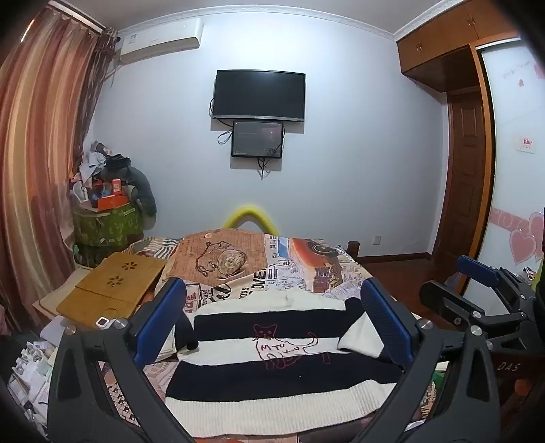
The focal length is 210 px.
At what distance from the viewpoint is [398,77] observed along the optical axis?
4.861ft

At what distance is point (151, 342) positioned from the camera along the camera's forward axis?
0.233 feet

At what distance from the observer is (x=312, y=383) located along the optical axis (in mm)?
240

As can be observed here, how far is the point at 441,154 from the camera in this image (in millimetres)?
1725

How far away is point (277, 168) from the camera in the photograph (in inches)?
65.52

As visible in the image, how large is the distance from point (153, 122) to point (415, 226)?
9.200 feet

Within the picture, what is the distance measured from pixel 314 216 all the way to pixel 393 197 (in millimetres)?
844

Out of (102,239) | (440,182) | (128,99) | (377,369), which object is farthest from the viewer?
(440,182)

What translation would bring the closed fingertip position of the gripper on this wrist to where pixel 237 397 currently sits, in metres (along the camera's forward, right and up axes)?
(0.090, -0.051, -0.223)

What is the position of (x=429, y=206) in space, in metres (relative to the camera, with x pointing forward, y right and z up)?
(1.876, 1.750, 0.154)

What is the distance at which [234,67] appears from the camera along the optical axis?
140.2cm

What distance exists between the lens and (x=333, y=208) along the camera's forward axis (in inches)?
70.59

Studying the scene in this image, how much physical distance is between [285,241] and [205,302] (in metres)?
0.54

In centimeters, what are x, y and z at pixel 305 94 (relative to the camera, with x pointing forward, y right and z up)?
(150.9, 26.8, 104.4)

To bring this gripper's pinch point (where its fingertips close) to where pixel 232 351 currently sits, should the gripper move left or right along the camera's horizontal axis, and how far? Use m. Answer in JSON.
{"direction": "left", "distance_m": 0.083}

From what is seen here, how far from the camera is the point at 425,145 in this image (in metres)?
1.69

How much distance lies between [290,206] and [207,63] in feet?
4.82

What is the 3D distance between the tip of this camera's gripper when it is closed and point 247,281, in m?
0.57

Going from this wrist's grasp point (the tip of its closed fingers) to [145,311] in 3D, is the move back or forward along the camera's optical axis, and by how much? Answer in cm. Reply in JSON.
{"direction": "back", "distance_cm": 5.1}

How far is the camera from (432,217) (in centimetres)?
191.9

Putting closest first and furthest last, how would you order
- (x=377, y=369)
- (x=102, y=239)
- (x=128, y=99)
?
(x=377, y=369), (x=102, y=239), (x=128, y=99)

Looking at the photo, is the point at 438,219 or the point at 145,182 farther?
the point at 438,219

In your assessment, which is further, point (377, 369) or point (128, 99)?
point (128, 99)

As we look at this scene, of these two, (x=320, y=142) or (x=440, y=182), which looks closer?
(x=320, y=142)

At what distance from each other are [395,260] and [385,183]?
0.86m

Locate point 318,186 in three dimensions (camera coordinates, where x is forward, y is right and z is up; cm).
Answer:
(173.2, 38.2, 28.0)

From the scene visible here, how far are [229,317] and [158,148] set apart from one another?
162.4 centimetres
